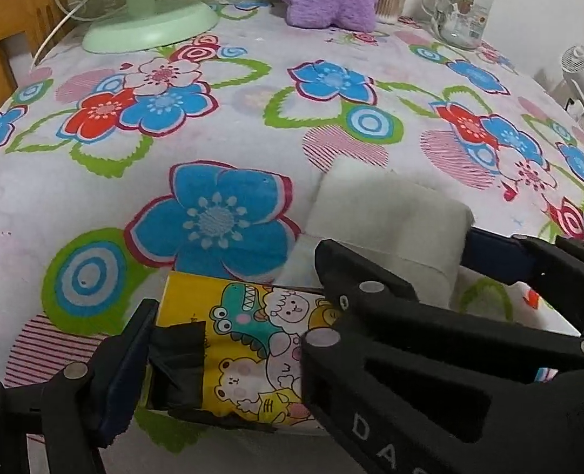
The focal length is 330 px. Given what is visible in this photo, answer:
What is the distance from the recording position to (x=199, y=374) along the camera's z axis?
91 mm

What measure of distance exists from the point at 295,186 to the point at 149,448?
14.2cm

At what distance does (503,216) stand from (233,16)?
1.272ft

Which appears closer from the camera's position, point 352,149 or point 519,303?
point 519,303

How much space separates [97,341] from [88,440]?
0.245 feet

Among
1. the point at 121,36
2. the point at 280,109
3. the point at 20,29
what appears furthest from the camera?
the point at 20,29

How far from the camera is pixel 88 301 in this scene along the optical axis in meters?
0.12

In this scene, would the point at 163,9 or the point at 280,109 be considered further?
the point at 163,9

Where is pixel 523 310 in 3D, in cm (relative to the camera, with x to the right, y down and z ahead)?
(12.4, 4.0, 14.3)

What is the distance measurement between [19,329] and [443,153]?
27.0 cm

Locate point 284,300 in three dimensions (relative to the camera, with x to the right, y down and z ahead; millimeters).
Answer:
(-2, 21, 110)

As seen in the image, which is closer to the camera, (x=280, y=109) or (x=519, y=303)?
(x=519, y=303)

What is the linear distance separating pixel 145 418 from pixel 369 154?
0.605 ft

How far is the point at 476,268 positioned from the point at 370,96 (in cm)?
17.1

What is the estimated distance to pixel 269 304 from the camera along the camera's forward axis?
10.8cm

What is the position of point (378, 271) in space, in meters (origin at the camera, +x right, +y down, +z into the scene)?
(0.027, 0.011, 0.101)

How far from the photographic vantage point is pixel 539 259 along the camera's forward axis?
106 millimetres

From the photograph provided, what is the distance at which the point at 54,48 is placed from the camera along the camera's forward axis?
0.968ft

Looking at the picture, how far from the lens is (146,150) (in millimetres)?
183

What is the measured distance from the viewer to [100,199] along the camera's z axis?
0.513 ft

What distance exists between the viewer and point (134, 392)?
77 mm

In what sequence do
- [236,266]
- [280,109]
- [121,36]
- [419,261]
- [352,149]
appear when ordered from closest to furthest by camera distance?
[419,261] → [236,266] → [352,149] → [280,109] → [121,36]

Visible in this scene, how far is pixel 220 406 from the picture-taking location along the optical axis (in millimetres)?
87
